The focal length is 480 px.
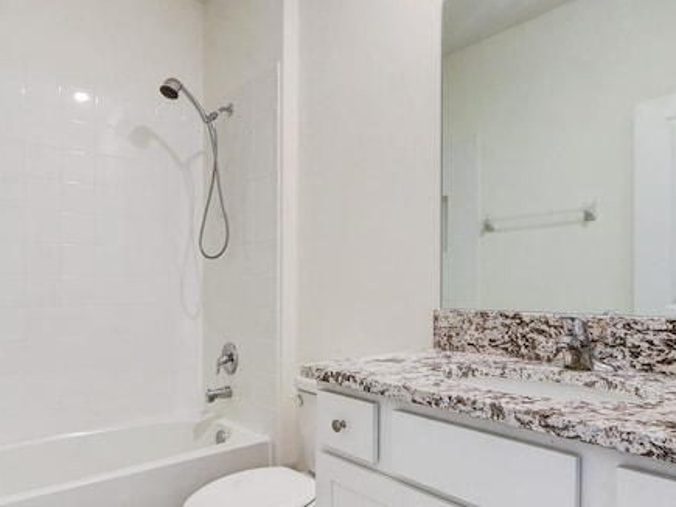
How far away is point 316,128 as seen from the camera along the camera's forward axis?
1944 mm

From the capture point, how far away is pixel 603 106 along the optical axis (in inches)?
46.3

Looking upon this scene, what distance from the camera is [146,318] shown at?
2338 millimetres

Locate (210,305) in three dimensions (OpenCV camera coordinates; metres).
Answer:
(-0.66, 0.27, 2.45)

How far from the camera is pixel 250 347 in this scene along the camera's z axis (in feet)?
6.99

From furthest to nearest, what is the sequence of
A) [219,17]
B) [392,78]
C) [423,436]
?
[219,17], [392,78], [423,436]

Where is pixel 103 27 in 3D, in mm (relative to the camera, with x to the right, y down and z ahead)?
(-1119, -1074, 2270)

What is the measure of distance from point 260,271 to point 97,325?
824 millimetres

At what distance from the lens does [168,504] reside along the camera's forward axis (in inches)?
67.5

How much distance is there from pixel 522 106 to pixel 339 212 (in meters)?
0.73

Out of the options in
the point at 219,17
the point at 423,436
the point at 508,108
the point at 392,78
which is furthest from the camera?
the point at 219,17

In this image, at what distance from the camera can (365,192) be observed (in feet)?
5.58

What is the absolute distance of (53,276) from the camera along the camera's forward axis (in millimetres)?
2074

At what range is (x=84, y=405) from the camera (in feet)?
6.96

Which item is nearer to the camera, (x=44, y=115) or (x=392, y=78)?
(x=392, y=78)

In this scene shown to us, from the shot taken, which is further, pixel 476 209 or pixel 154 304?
pixel 154 304

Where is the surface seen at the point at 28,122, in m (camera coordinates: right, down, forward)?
(-1.34, -0.57, 2.04)

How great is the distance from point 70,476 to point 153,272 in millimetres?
960

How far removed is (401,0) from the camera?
5.24 ft

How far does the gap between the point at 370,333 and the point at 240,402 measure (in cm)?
85

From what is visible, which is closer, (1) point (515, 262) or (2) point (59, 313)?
(1) point (515, 262)

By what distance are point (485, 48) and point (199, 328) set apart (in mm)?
1866

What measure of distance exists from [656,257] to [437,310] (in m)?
0.56
